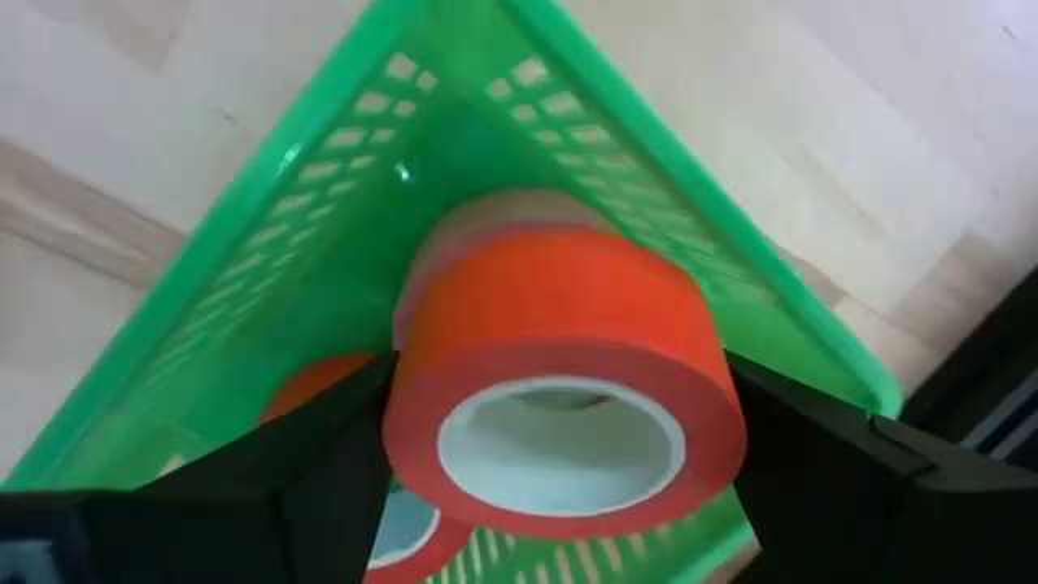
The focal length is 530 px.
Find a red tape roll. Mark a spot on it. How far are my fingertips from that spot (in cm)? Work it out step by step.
Where the fingertips would meet: pixel (566, 381), depth ≈ 10.9 cm
Red tape roll: pixel (563, 317), depth ≈ 7.4 cm
Forward = object depth - fingertip depth = 7.4 - 10.9 = -3.5 cm
Right of the fingertips ≈ -0.4 cm
Down from the fingertips ≈ -1.5 cm
Straight-line distance = √(forward² + right² + down²) = √((-3.5)² + (-0.4)² + (-1.5)²) = 3.8 cm
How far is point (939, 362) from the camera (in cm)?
17.6
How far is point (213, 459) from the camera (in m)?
0.063
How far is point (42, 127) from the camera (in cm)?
11.6
